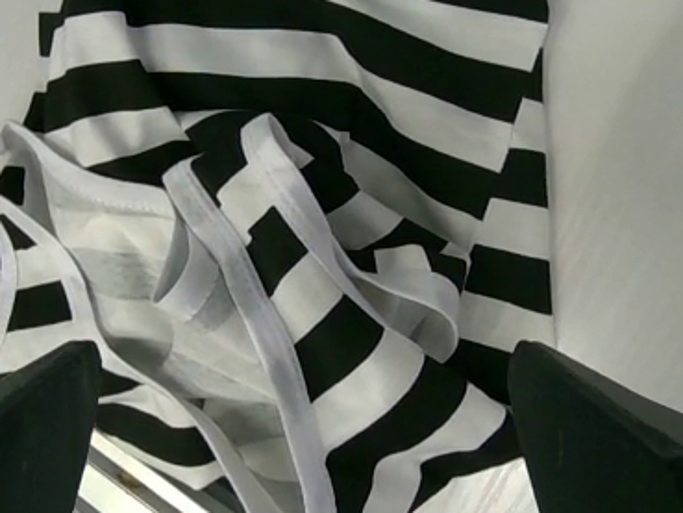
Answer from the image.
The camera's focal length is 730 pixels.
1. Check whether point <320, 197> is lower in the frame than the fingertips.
no
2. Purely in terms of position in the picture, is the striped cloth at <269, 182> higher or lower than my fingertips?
higher
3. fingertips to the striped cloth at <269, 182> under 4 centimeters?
no
